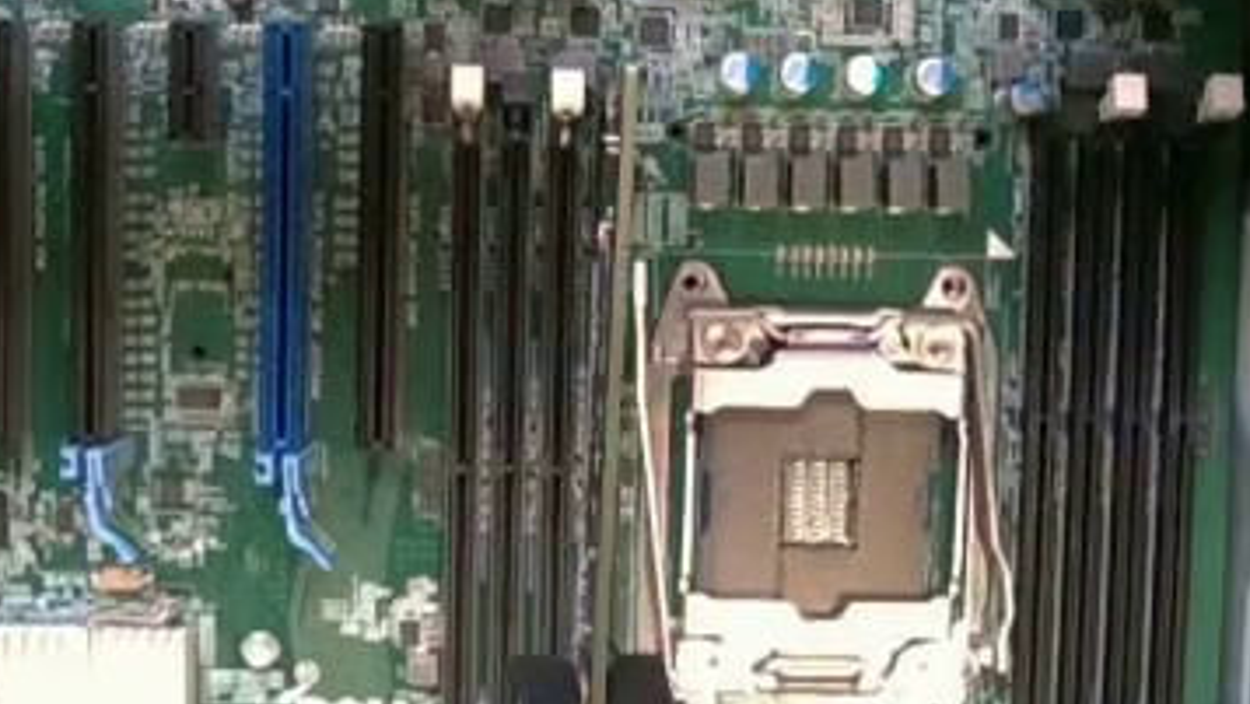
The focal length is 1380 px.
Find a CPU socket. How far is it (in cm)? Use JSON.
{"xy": [817, 488], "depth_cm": 29.7}
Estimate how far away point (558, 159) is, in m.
0.29
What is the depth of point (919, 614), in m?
0.30
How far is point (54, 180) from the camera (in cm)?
29.7
